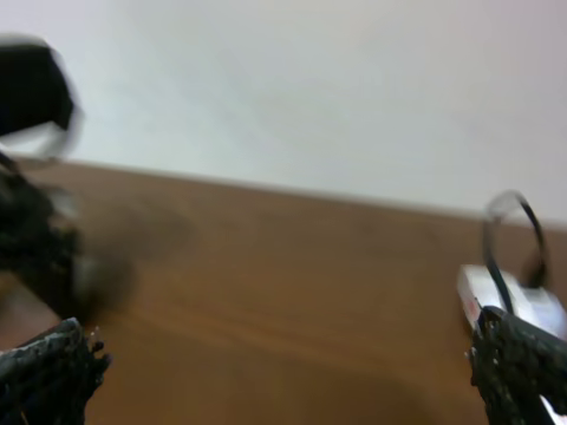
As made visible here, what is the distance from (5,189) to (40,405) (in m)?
0.267

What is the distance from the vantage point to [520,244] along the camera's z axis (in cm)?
50.6

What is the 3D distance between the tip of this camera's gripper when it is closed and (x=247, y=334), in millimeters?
260

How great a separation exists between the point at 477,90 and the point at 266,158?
1.001 feet

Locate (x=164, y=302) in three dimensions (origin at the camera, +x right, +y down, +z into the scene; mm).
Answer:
(-117, 89, 373)

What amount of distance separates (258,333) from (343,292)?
10.6 centimetres

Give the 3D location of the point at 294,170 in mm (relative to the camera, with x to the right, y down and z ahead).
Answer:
(17, -66, 602)

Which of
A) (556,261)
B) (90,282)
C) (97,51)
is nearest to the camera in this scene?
(90,282)

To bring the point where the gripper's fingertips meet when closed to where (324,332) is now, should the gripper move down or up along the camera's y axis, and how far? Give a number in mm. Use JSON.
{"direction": "down", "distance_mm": 74}

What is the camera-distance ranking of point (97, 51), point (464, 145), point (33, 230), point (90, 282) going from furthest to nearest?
point (97, 51)
point (464, 145)
point (90, 282)
point (33, 230)

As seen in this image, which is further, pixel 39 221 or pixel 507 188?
pixel 507 188

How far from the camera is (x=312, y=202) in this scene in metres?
0.585

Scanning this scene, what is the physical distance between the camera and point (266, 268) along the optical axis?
431 mm

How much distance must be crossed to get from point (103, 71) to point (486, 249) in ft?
2.005

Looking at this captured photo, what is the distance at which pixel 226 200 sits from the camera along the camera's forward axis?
58.0cm

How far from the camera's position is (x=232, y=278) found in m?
0.413

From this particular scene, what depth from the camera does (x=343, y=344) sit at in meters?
0.339

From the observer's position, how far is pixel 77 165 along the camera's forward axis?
0.672 meters

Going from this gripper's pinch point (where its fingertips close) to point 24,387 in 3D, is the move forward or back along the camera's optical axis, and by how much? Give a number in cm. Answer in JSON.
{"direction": "back", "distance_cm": 2.7}

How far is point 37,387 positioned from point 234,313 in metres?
0.300

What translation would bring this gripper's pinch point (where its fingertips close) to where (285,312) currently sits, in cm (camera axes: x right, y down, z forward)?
(0.5, 6.2, 27.5)

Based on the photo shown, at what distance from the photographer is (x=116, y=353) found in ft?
1.032

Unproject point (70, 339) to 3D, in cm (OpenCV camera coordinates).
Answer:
(-4.7, 2.8, 8.3)

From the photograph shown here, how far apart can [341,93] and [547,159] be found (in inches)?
11.36

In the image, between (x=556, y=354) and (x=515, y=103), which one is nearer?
(x=556, y=354)

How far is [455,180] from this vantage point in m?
0.557

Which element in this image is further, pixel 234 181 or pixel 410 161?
pixel 234 181
